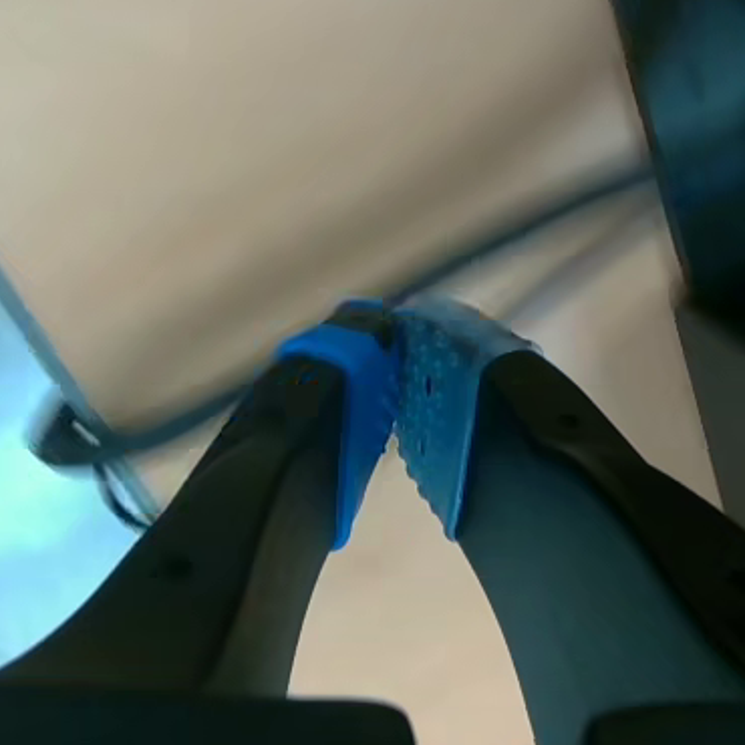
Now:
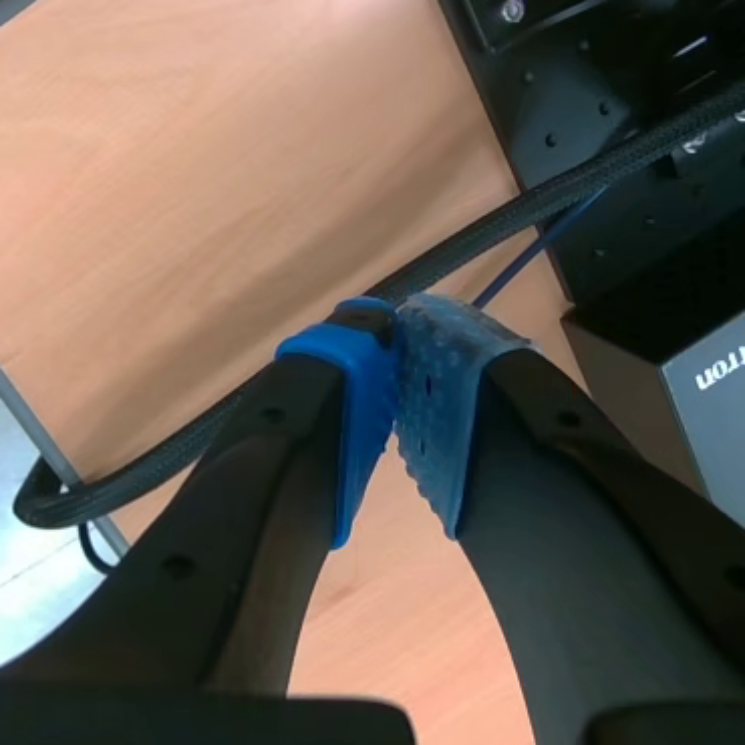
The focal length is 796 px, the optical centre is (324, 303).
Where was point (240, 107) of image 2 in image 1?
[321, 10]
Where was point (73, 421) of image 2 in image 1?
[100, 361]
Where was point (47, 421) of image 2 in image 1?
[68, 357]
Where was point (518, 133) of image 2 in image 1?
[658, 73]
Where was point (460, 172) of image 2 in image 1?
[578, 113]
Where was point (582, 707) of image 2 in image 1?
on the gripper
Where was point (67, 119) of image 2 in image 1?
[111, 8]
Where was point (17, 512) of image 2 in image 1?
[33, 446]
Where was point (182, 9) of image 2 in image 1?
out of view
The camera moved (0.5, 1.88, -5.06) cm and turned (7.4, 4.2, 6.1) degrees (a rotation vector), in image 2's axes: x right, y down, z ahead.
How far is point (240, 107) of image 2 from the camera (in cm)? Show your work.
Match in image 1: (321, 10)
Lens distortion: small
Without the rotation = (321, 10) rotated by (-7.4, -4.2, -6.1) degrees = (239, 126)
Parallax in y = 126 - 107 = 19 px
Pixels from centre = 126 - 303 = -177 px
Depth = (focal length * move down - pixels from centre * move ahead) / parallax = (796 * 1.88 - (-177) * (-5.06)) / 19 = (1496.48 - 895.62) / 19 = 600.86 / 19 = 31.6 cm
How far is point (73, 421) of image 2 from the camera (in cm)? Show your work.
Match in image 1: (100, 361)
Lens distortion: small
Without the rotation = (100, 361) rotated by (-7.4, -4.2, -6.1) degrees = (44, 496)
Parallax in y = 496 - 421 = 75 px
Pixels from centre = 496 - 303 = 193 px
Depth = (focal length * move down - pixels from centre * move ahead) / parallax = (796 * 1.88 - 193 * (-5.06)) / 75 = (1496.48 - (-976.58)) / 75 = 2473.06 / 75 = 33.0 cm
